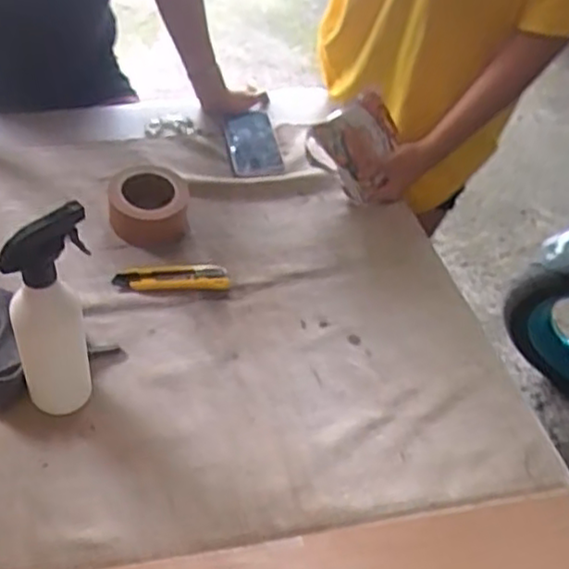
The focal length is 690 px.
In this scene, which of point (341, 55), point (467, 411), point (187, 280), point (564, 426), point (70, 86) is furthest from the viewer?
point (564, 426)

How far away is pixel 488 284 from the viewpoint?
211.6 cm

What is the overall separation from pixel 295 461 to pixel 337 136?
45.8 cm

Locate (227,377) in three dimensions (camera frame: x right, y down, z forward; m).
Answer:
(-0.066, 0.107, 0.784)

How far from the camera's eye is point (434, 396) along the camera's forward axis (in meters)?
0.79

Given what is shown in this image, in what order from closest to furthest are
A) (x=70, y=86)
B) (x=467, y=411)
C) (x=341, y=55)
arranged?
(x=467, y=411), (x=341, y=55), (x=70, y=86)

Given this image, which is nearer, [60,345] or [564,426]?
[60,345]

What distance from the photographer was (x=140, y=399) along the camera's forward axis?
75.0 centimetres

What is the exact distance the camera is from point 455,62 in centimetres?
99.8

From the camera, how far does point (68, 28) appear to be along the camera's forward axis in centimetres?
112.7

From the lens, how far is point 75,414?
710 mm

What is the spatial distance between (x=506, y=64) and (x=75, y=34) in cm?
66.2

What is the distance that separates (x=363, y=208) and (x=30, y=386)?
0.54 metres

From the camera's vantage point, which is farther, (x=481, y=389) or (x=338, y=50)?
(x=338, y=50)

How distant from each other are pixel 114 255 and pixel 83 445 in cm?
29.4

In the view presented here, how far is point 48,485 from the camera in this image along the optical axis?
65.0 centimetres

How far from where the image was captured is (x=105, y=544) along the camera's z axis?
61.9 cm

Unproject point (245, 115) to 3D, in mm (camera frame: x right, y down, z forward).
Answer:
(-67, -268, 1138)

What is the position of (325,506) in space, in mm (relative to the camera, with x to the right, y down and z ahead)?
(40, 222, 681)

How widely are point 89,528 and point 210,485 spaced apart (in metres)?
0.13

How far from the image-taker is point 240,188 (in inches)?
40.09

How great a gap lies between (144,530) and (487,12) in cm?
76.0
